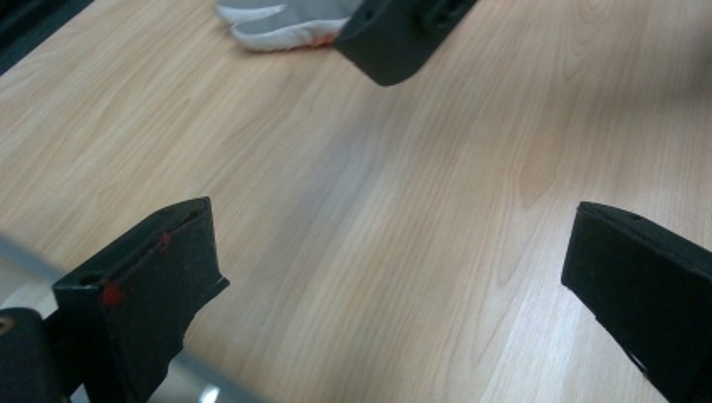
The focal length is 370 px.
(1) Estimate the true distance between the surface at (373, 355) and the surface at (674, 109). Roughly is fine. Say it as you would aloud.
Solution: twenty-nine centimetres
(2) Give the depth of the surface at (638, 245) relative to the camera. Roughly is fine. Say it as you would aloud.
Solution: seven centimetres
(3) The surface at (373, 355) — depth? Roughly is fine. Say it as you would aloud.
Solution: twenty-one centimetres
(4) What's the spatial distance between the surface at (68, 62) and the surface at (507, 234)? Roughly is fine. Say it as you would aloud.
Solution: forty-two centimetres
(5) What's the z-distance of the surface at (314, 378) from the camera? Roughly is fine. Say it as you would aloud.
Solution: twenty-one centimetres
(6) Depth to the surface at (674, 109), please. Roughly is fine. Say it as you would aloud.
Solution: twenty-seven centimetres
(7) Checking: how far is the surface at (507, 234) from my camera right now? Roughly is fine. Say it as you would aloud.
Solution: twenty-four centimetres
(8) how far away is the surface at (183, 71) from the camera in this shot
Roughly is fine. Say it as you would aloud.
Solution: thirty-three centimetres
